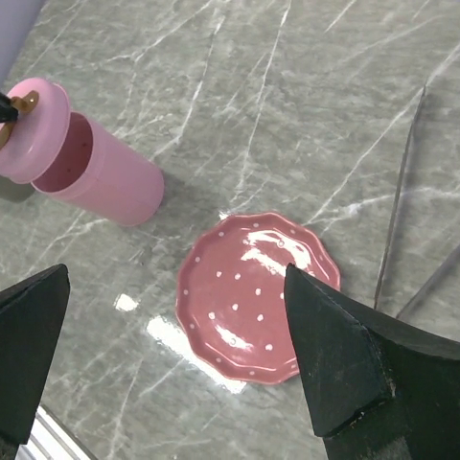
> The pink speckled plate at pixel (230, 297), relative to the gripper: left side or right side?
right
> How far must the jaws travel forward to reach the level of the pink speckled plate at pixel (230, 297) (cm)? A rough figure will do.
15
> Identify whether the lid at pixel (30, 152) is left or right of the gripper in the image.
left
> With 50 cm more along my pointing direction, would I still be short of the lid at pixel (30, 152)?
No.
